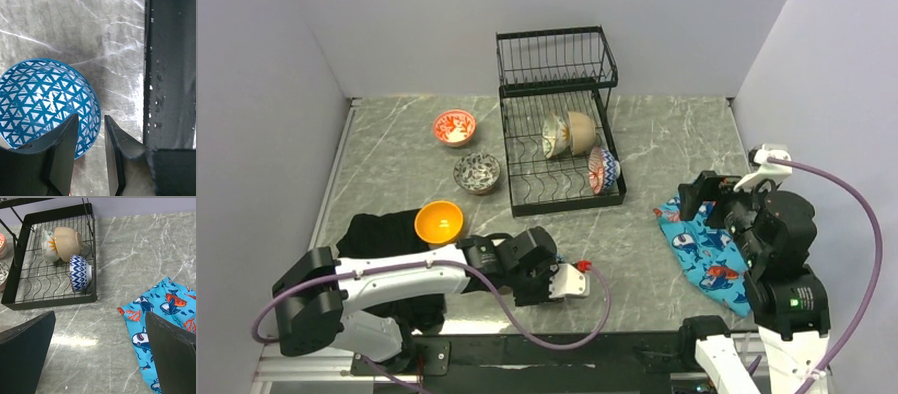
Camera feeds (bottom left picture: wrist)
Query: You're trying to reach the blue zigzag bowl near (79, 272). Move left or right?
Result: left
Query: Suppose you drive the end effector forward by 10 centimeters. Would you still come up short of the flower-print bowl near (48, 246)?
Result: yes
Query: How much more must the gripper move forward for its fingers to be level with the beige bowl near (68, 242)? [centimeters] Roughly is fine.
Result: 36 centimeters
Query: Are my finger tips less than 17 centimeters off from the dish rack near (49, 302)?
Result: no
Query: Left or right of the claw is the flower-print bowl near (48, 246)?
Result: left
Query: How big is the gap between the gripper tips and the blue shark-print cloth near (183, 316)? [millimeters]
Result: 324 millimeters
